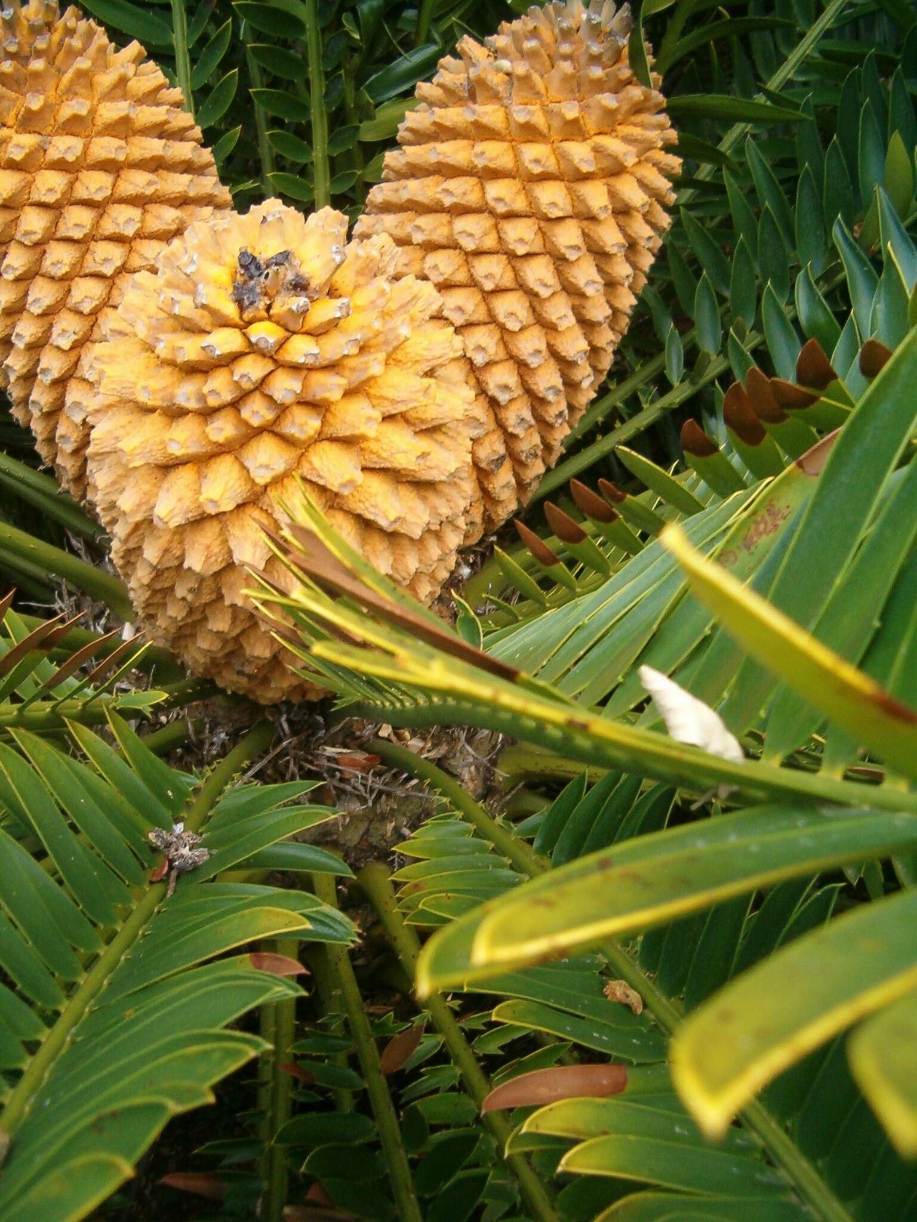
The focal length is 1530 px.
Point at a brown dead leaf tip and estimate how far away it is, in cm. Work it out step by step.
Pixel: (557, 1085)
Edge pixels: (480, 1105), (626, 1074)
Span in the image = √((626 − 480)² + (1105 − 1074)²) = 149 px
Real span ≈ 9.7 cm
Distance from the camera = focal length × real span ÷ span in the image = 1530 × 9.7 ÷ 149 = 99.6 cm
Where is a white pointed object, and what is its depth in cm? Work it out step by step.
Pixel: (690, 718)
Edge pixels: (639, 671), (744, 762)
Span in the image = √((744 − 639)² + (762 − 671)²) = 139 px
Real span ≈ 7.4 cm
Distance from the camera = focal length × real span ÷ span in the image = 1530 × 7.4 ÷ 139 = 81.5 cm
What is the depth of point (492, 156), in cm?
141.1
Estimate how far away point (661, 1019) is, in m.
1.085
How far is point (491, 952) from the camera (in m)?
0.658
